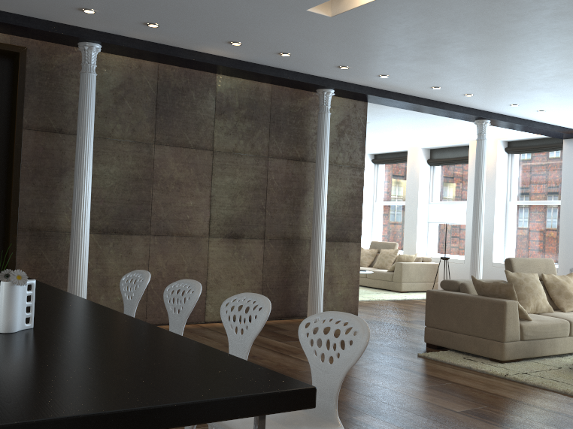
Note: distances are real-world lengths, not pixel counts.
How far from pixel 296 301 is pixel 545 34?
4289 mm

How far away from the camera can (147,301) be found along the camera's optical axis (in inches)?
289

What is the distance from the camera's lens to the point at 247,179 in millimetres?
8014

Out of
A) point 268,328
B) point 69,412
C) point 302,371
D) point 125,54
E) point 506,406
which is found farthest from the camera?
point 268,328

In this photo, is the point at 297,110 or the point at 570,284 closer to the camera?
the point at 570,284

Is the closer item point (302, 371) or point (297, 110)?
point (302, 371)

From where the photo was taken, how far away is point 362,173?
900 cm

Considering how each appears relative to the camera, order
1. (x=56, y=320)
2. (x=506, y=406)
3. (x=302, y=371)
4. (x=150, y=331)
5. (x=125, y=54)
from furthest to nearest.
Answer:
1. (x=125, y=54)
2. (x=302, y=371)
3. (x=506, y=406)
4. (x=56, y=320)
5. (x=150, y=331)

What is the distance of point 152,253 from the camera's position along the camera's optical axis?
736cm

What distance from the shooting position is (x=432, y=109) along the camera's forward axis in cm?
925

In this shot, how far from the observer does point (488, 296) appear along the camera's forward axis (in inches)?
248

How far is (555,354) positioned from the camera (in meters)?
6.40

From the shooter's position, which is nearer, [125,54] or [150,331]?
[150,331]

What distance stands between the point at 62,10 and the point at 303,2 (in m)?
2.21

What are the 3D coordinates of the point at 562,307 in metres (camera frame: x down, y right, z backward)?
(0.99, 2.95, -7.06)

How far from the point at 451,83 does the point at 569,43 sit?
6.60ft

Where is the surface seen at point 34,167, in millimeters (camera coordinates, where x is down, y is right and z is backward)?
(-470, -2498, -6673)

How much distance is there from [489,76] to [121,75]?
13.5 feet

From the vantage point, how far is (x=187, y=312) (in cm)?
368

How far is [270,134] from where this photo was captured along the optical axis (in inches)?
322

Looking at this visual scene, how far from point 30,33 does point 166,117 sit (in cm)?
164

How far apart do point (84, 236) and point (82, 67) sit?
5.51ft

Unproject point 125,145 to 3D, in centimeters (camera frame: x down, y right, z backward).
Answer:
(-74, -173, -718)
